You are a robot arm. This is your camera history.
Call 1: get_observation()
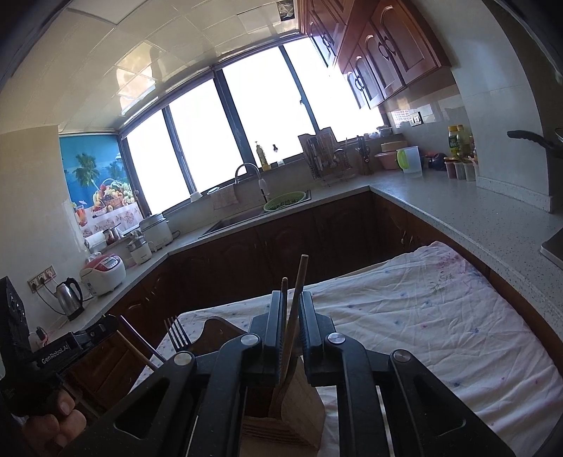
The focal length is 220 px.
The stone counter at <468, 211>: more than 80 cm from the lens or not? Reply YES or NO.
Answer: NO
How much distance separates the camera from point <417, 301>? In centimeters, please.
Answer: about 33.3 cm
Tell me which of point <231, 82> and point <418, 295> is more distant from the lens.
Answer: point <231, 82>
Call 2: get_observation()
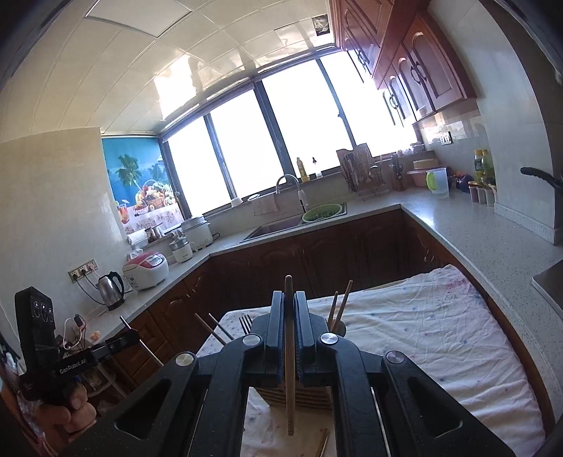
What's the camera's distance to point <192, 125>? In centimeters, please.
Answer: about 205.0 cm
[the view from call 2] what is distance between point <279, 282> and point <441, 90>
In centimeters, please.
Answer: about 153.6 cm
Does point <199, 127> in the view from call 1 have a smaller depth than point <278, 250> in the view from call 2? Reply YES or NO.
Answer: NO
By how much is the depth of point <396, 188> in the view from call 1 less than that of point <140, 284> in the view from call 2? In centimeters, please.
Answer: 29.1 cm
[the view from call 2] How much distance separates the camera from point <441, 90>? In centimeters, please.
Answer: about 57.5 cm
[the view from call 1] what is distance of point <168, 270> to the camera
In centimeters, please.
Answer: about 137.1 cm
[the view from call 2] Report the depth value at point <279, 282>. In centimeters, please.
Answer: about 154.6 cm
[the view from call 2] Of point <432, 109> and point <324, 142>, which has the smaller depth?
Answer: point <432, 109>
